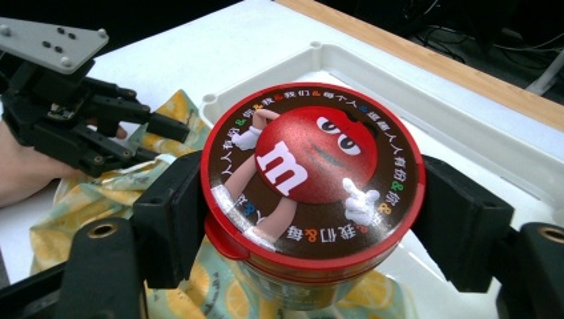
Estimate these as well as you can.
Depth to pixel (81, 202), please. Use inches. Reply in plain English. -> The camera is 9.0 inches from pixel (81, 202).
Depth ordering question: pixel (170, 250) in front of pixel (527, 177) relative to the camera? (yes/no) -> Yes.
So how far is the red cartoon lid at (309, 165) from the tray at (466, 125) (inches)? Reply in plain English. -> 10.9 inches
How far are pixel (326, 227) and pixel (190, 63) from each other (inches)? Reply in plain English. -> My estimate is 16.3 inches.
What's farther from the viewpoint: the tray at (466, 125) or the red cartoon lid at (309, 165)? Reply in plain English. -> The tray is deeper.
